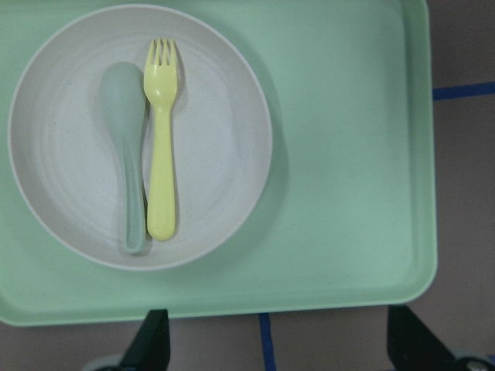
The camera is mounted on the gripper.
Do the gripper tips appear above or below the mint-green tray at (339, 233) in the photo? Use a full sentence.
In the photo, the gripper tips are below the mint-green tray at (339, 233).
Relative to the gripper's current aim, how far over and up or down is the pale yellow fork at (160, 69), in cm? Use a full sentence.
Aiming the tool tip at the pale yellow fork at (160, 69) without moving forward requires 7.9 cm to the left and 13.3 cm up.
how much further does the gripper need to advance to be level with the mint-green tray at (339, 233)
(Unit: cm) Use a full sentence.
The gripper's remaining advance to be level with the mint-green tray at (339, 233) is 14.0 cm.
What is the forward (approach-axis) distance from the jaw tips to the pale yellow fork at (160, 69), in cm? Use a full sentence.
Only counting the approach direction, the pale yellow fork at (160, 69) is forward of the fingertip plane by 12.2 cm.
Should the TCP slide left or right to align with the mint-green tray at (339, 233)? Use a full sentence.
To line up with the mint-green tray at (339, 233), the gripper must shift right.
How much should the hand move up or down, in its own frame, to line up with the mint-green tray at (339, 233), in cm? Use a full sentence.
Looking through the wrist camera, the vertical separation between the gripper's forward line and the mint-green tray at (339, 233) is 0.4 cm up.
